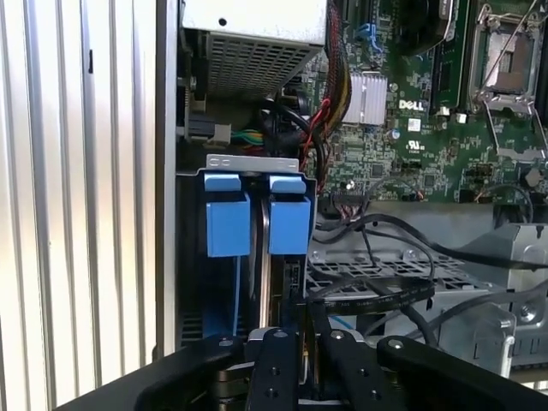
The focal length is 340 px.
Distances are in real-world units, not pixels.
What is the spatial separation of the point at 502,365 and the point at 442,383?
0.533ft

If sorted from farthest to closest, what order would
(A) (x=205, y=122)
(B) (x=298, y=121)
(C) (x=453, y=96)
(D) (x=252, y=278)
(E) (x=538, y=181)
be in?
1. (E) (x=538, y=181)
2. (C) (x=453, y=96)
3. (B) (x=298, y=121)
4. (D) (x=252, y=278)
5. (A) (x=205, y=122)

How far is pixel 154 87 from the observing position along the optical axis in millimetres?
295

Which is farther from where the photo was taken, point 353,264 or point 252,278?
point 353,264

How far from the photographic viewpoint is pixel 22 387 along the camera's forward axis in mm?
295

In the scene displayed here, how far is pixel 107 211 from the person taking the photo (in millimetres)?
295

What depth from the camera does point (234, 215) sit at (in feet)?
0.526

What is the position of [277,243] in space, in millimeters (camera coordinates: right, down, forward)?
(2, 16, 167)

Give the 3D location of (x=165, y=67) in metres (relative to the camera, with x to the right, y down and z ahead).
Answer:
(-0.043, -0.056, 0.133)

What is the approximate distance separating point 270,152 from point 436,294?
16.7cm

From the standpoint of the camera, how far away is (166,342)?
152 millimetres

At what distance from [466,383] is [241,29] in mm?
146

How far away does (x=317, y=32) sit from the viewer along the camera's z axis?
15.0 cm

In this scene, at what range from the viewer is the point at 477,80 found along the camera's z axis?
0.329 metres

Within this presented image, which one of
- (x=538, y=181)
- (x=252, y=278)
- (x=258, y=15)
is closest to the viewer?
(x=258, y=15)

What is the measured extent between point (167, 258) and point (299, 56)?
11.4cm

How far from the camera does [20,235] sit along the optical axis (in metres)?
0.280

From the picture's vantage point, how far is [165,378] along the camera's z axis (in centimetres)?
8.6

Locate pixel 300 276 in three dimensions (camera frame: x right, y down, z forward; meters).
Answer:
(0.014, 0.035, 0.178)

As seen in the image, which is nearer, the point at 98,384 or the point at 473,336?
the point at 473,336

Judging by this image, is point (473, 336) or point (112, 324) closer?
point (473, 336)

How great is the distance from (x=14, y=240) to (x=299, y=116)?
0.254 metres

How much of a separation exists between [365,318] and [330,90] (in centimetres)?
16.5
